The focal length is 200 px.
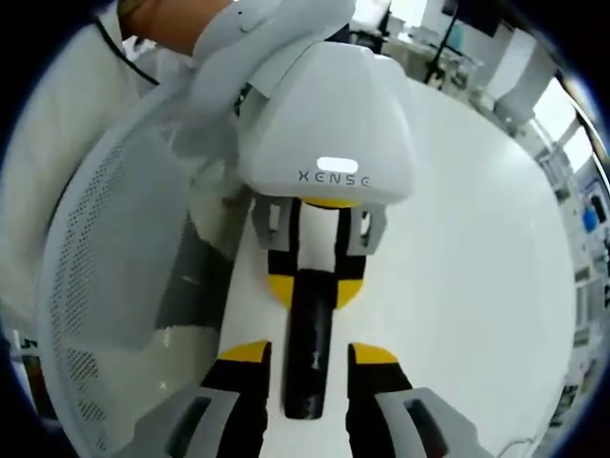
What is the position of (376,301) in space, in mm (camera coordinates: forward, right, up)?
(197, 73, -60)

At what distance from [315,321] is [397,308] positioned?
0.092 meters

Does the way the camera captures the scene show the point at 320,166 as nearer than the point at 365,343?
Yes

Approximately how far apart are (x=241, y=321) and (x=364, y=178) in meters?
0.181

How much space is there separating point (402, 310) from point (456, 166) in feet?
0.935

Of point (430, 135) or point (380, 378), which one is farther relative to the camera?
point (430, 135)

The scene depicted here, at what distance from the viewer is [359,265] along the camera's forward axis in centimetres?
15.4

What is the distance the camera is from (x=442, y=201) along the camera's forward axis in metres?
0.244

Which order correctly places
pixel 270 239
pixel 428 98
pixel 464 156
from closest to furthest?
pixel 270 239, pixel 464 156, pixel 428 98

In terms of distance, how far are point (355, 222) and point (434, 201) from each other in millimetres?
187

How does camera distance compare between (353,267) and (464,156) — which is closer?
(353,267)

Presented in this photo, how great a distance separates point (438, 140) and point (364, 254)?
1.105ft

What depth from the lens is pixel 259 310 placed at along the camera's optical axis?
18.9cm

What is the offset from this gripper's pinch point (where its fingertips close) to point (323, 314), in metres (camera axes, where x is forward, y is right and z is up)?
(0.052, 0.005, -0.009)

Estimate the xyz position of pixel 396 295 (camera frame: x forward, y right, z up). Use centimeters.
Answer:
(20.0, 9.8, -5.5)

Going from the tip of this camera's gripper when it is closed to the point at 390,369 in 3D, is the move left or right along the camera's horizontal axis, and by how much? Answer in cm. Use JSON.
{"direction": "right", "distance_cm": 2.6}

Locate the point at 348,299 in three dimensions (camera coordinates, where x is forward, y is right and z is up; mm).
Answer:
(171, 37, -48)

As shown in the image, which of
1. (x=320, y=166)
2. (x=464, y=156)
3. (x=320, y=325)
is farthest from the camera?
(x=464, y=156)

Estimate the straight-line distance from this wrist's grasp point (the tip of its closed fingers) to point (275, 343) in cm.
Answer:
7.8

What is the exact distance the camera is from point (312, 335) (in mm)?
171

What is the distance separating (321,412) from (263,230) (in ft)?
0.594

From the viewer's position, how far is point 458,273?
8.24 inches

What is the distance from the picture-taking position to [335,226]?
22.3cm

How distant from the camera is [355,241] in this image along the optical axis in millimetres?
144

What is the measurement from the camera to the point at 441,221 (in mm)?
233

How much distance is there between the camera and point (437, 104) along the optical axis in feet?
1.173

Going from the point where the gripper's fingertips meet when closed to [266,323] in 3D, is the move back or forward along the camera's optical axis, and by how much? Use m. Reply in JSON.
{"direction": "forward", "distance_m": 0.058}
